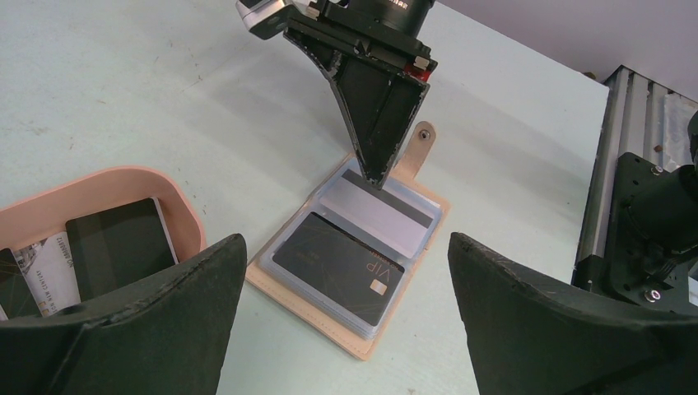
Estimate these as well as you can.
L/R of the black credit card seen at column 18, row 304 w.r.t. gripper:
left
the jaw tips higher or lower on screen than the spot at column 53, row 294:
higher
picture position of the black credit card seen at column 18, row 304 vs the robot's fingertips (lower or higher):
lower
